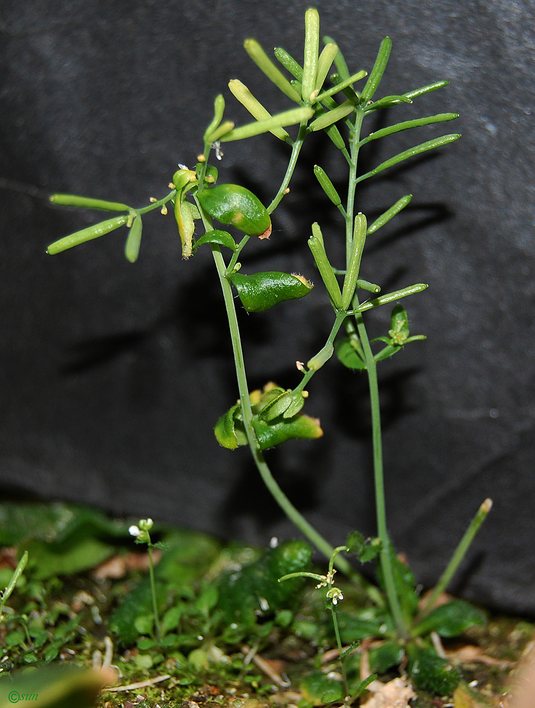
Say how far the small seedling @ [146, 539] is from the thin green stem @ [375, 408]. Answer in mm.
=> 30 mm
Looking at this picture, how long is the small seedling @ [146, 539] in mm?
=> 14 mm
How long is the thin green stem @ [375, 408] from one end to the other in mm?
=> 61 mm
